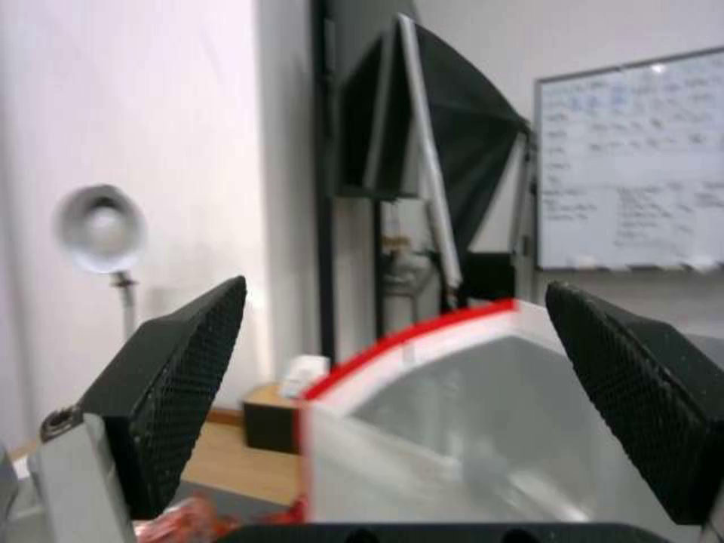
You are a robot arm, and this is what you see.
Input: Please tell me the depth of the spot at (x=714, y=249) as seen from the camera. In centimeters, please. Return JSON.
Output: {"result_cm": 197.2}
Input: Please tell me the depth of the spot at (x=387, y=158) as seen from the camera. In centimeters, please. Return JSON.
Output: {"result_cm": 111.4}
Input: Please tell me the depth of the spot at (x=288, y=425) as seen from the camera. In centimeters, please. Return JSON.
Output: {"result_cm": 73.9}
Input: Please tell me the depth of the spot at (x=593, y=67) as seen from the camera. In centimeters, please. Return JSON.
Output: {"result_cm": 212.9}
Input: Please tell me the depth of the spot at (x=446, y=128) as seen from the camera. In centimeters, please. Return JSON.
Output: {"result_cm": 115.5}
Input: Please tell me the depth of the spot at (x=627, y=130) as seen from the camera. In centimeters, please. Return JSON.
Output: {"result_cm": 202.5}
